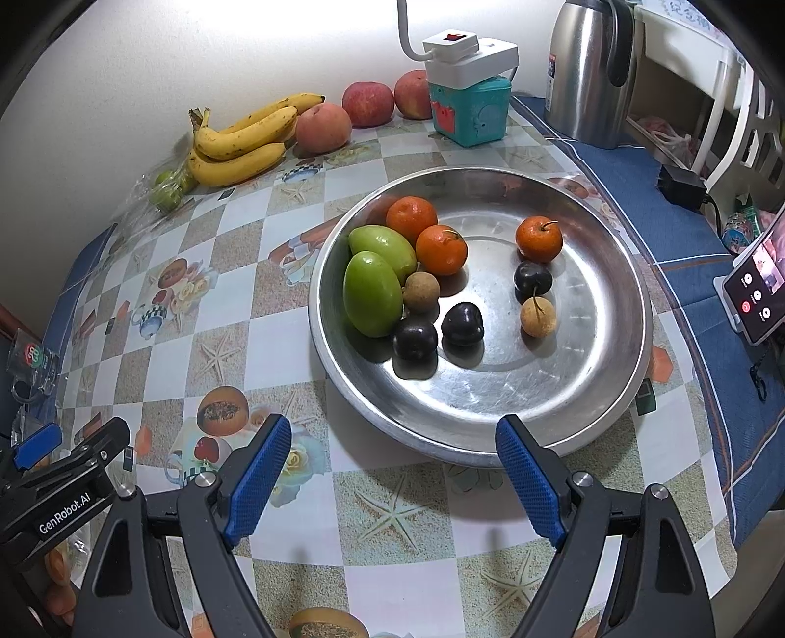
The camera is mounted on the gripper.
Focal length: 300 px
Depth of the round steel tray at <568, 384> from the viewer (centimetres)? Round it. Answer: Its depth is about 17 centimetres.
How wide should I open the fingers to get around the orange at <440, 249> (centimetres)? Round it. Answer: Roughly 4 centimetres.
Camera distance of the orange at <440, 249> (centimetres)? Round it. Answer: It's roughly 19 centimetres from the lens.
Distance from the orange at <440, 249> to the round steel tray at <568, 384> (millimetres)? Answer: 124 millimetres or so.
